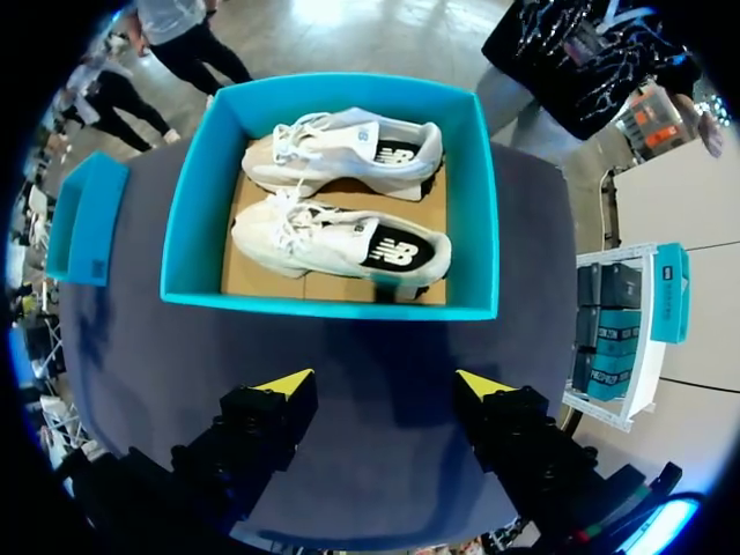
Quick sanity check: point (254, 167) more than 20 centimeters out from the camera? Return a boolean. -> True
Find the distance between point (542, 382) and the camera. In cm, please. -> Approximately 38.5 centimeters
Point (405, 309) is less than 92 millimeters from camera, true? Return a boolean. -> False
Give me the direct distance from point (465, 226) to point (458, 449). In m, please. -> Approximately 0.384 meters
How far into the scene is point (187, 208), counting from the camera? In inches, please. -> Approximately 8.5 inches
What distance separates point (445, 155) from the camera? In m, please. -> Approximately 0.370 meters
